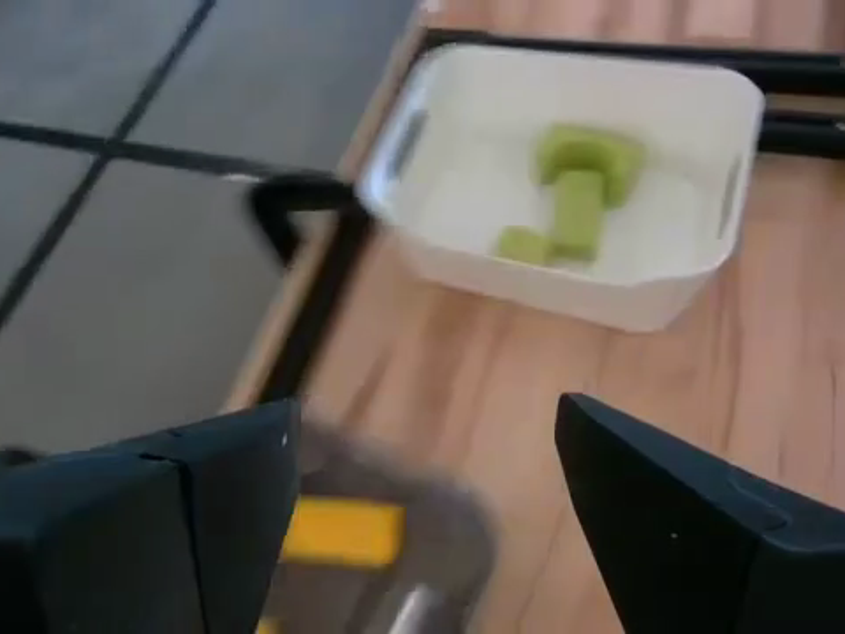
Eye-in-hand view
How far ahead, along the approach direction, is the yellow block at pixel (x=345, y=530) from the gripper fingers (cm)? 14.9 cm
What lateral offset do the fingertips have to make up to be aligned with the yellow block at pixel (x=345, y=530) (cm)? 2.7 cm to the left
According to the camera on the gripper, do we move up or down to point at the yellow block at pixel (x=345, y=530)? down
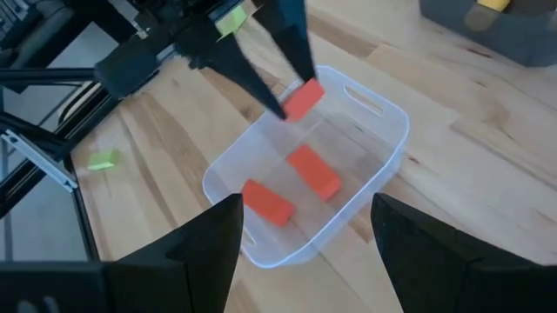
How far ahead, along the approach direction, is the small red block at pixel (x=305, y=98) from the gripper fingers (cm)? 10.7 cm
According to the camera on the gripper, do we move up or down to point at the small red block at pixel (x=305, y=98)? up
